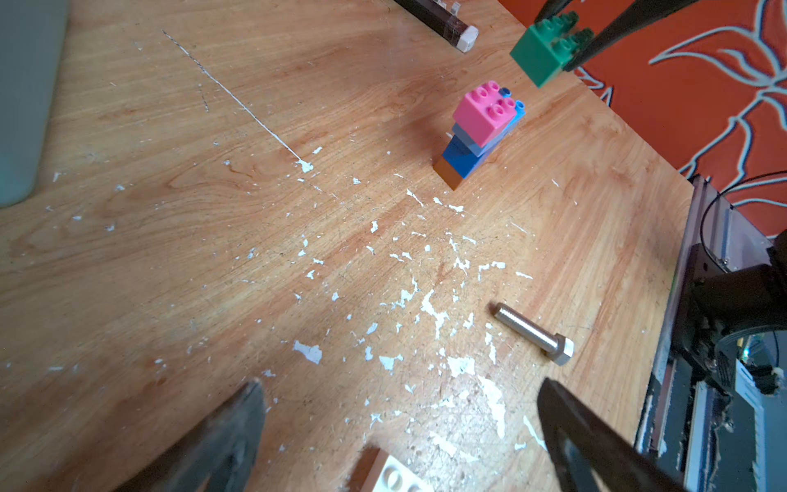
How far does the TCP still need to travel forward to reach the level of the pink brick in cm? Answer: 17.3 cm
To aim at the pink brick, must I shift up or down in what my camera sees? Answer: up
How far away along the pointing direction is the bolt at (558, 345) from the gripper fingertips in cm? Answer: 10.1 cm
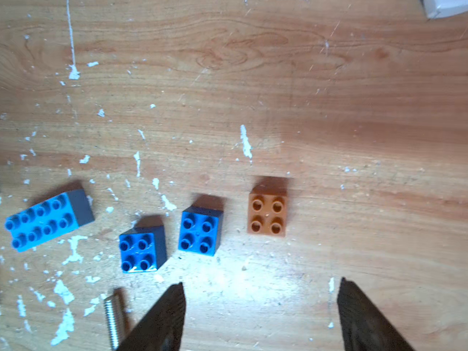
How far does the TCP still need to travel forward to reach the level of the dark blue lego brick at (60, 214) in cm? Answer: 10.6 cm
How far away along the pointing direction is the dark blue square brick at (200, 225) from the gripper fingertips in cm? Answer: 9.4 cm
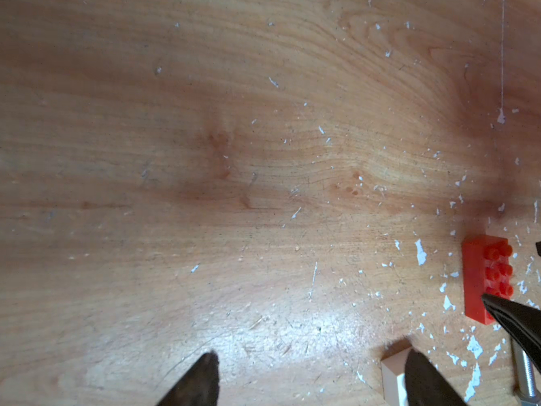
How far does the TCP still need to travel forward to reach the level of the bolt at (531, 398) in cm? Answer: 9.5 cm
